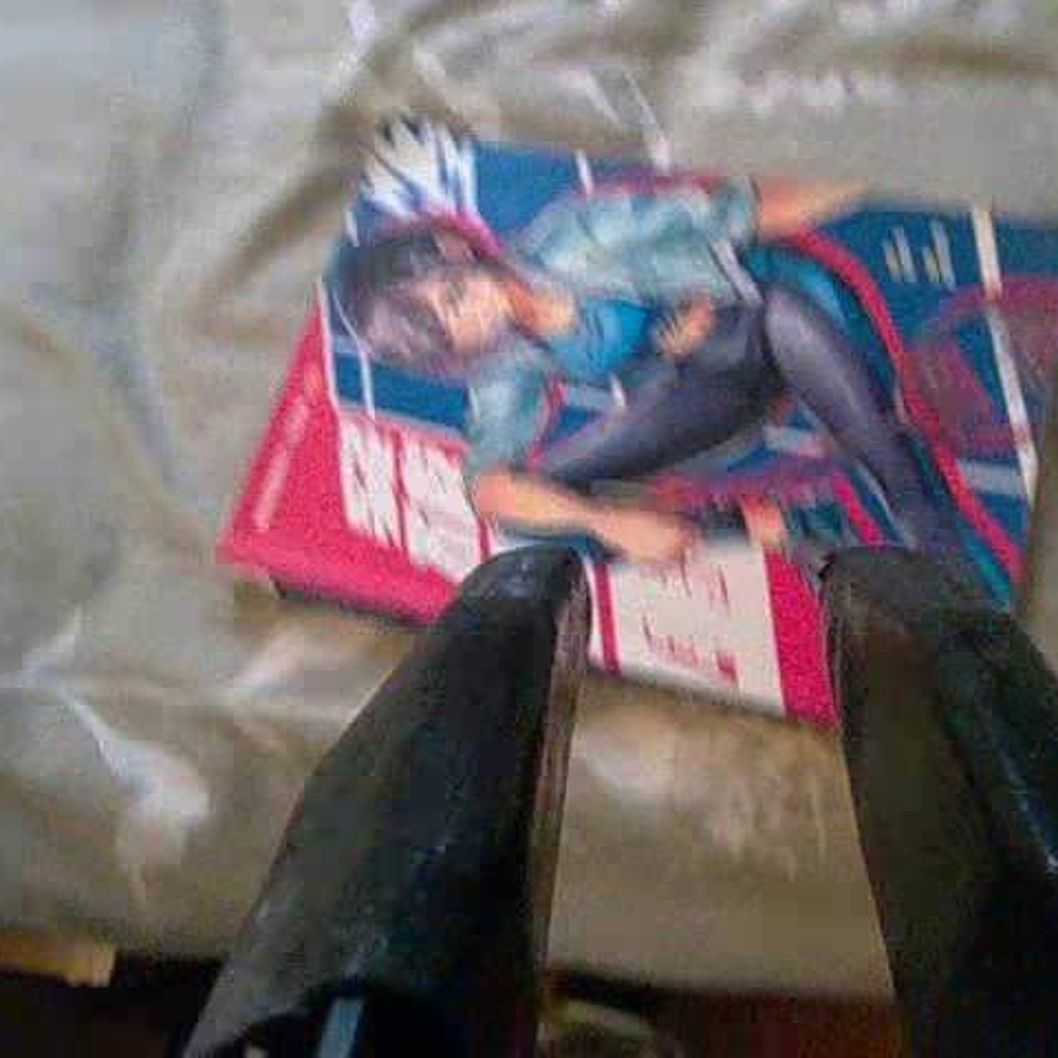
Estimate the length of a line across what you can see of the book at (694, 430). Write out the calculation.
Actual size ≈ 20.6 cm
Edge pixels: (292, 366), (1034, 485)
Size in the image = sqrt((1034 - 292)^2 + (485 - 366)^2) = 751 px
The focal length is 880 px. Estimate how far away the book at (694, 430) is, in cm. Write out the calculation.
Depth = focal length * actual size / size in the image = 880 * 20.6 / 751 = 24.1 cm
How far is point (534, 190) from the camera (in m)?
0.266
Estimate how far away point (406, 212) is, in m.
0.266
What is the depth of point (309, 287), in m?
0.270
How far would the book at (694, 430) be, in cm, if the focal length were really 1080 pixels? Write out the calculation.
Depth = focal length * actual size / size in the image = 1080 * 20.6 / 751 = 29.6 cm
